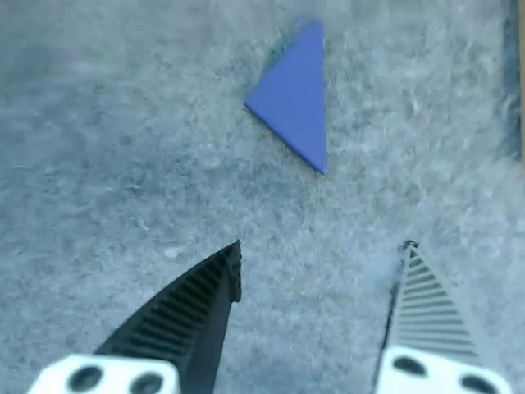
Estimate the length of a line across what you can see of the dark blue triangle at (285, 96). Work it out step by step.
Real size ≈ 3.4 cm
Edges: (246, 98), (324, 96)
Size in the image = √((324 − 246)² + (98 − 96)²) = 78 px
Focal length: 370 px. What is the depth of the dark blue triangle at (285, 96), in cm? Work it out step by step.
Depth = focal length × real size / size in the image = 370 × 3.4 / 78 = 16.1 cm
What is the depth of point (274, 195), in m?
0.171
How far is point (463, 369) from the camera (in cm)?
7.2
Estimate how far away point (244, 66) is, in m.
0.164
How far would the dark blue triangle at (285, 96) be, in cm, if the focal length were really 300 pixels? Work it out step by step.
Depth = focal length × real size / size in the image = 300 × 3.4 / 78 = 13.1 cm
